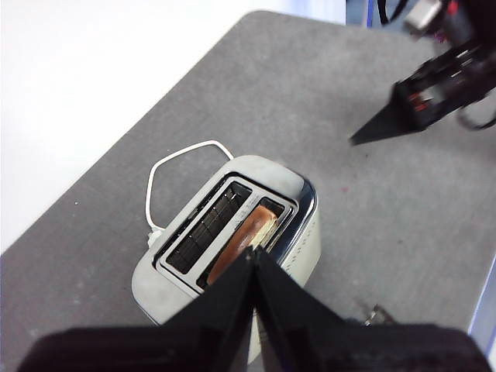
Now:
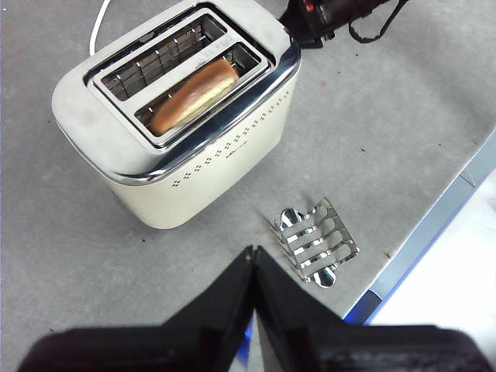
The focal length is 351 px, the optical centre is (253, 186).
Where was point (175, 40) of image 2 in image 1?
[215, 208]
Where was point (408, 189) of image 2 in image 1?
[457, 269]
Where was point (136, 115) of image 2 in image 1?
[197, 283]
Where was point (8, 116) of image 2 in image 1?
[93, 292]
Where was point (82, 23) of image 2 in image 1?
[137, 196]
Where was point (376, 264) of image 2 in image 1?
hidden
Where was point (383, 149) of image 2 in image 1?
[419, 236]
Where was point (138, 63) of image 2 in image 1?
[190, 236]
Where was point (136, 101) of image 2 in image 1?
[195, 271]
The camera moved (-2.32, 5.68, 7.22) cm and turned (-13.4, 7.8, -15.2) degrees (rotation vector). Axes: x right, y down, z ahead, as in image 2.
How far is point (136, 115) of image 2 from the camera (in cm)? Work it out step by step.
In image 1: (197, 283)
Lens distortion: small
Without the rotation = (197, 283) rotated by (13.4, -7.8, 15.2) degrees = (136, 177)
Parallax in y = 177 - 115 = 62 px
Pixels from centre = 177 - 186 = -9 px
Depth = (focal length × move down - pixels from centre × move ahead) / parallax = (351 × 5.68 - (-9) × 7.22) / 62 = (1993.68 - (-64.98)) / 62 = 2058.66 / 62 = 33.2 cm
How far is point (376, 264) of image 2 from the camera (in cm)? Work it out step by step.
In image 1: hidden, so can't triangulate
Depth by eye ≈ 47.8 cm
